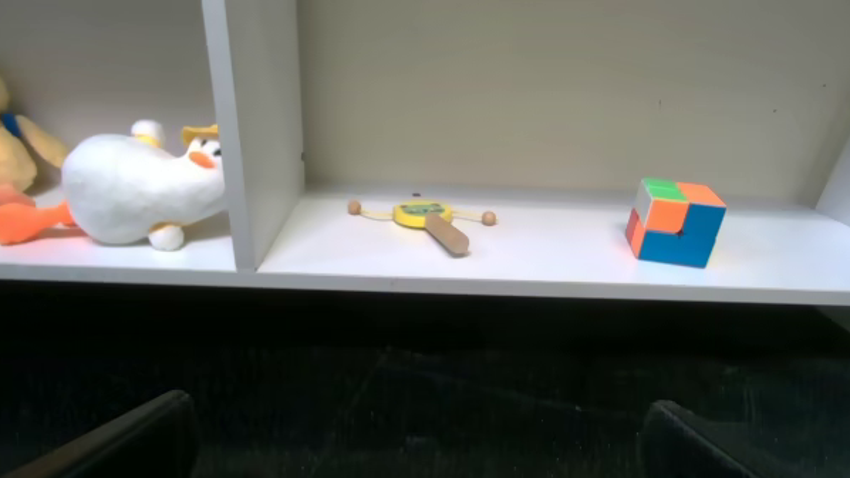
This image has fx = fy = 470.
From the end effector fingertips to the cube at 680,208 it is 30.4 cm.
The distance from the fingertips to the white duck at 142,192 is 28.0 cm.
